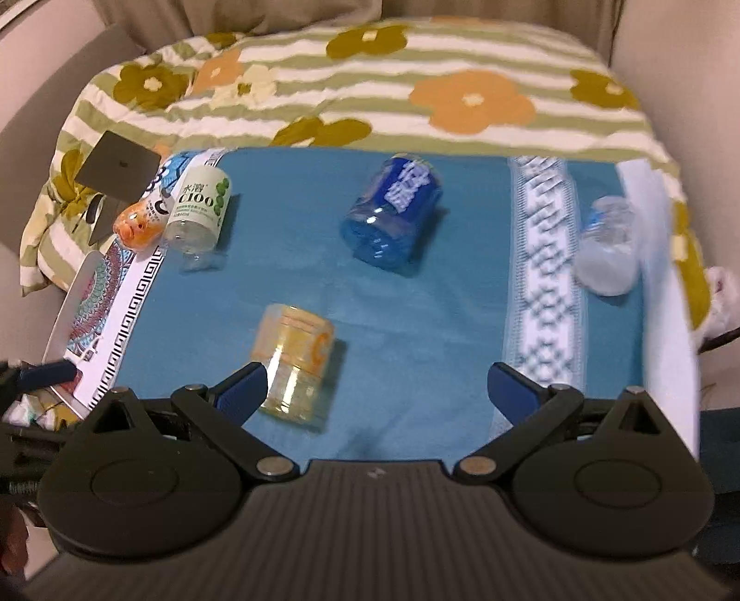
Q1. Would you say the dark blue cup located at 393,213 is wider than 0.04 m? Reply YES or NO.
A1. YES.

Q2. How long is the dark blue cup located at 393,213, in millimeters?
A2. Roughly 110 mm.

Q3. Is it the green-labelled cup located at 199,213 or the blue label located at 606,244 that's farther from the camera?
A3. The more distant is the green-labelled cup.

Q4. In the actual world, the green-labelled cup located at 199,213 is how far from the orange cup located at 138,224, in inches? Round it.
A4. Roughly 4 in.

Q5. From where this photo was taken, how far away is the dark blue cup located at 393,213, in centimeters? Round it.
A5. It's 28 cm away.

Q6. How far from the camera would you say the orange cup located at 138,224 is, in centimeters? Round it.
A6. Close to 35 cm.

